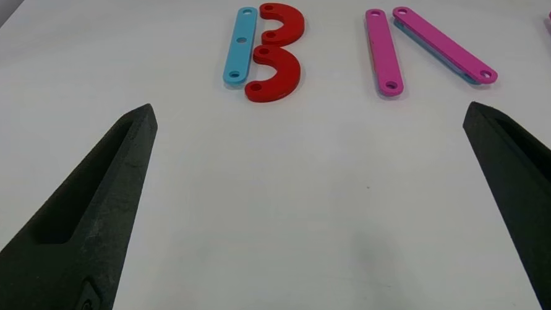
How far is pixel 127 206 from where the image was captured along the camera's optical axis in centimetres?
9.8

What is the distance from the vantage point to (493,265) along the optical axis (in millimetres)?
226

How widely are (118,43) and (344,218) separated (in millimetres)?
278

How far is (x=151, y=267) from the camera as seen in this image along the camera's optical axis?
0.237 meters

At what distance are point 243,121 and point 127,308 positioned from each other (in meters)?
0.149

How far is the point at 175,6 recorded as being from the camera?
0.421 metres

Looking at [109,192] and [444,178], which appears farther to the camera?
[444,178]

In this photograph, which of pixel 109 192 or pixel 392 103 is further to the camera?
pixel 392 103

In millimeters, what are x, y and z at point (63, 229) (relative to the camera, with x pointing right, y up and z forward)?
(-42, -15, 81)

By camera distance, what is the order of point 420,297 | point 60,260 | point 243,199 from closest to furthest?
1. point 60,260
2. point 420,297
3. point 243,199

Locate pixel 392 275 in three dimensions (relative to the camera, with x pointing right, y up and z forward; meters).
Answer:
(0.066, -0.067, 0.226)

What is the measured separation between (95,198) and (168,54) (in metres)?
0.306

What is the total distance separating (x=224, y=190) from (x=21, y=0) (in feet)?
1.277

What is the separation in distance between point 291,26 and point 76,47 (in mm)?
209

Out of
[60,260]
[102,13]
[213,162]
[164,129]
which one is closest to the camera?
[60,260]

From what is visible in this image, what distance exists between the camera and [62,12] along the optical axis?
1.401 ft

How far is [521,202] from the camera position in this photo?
93 mm

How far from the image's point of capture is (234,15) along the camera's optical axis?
0.401 metres

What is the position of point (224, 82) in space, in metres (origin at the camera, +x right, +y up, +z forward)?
(-0.043, 0.062, 0.337)

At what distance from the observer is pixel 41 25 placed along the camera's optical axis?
412 millimetres

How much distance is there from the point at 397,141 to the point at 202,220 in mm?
147

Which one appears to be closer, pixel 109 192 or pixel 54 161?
pixel 109 192

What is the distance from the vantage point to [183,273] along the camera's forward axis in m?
0.233
